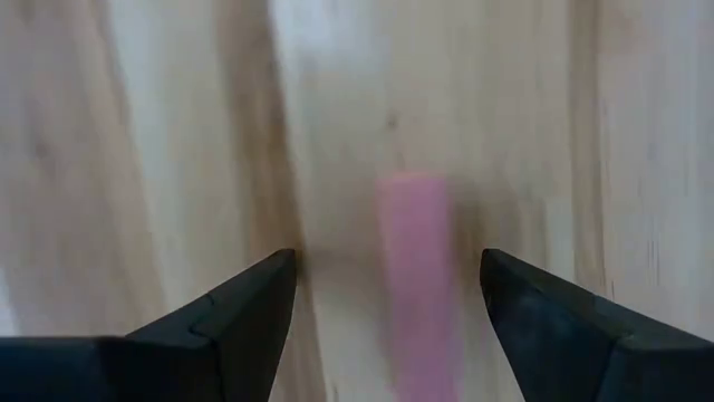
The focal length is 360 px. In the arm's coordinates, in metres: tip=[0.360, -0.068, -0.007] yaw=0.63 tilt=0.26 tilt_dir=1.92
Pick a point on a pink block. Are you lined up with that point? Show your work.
Pink block: pixel (416, 274)
Going straight down, the gripper lands at: (390, 264)
Error right in the image ≈ 0.008 m
Error up in the image ≈ -0.004 m
Image right, in the arm's axes = (cos(yaw), sin(yaw)) = (cos(0.63), sin(0.63)) = (0.808, 0.589)
Image up, in the arm's axes = (-sin(yaw), cos(yaw)) = (-0.589, 0.808)
Move = error right · image right + error up · image up = 0.008 · (0.808, 0.589) + (-0.004) · (-0.589, 0.808) = (0.009, 0.001) m
Goal = tip + move = (0.360, -0.068) + (0.009, 0.001) = (0.369, -0.067) m
Length of the move = √(0.009² + 0.001²) = 0.009 m
Lined up (within 0.02 m)? 0.009 < 0.02, so yes
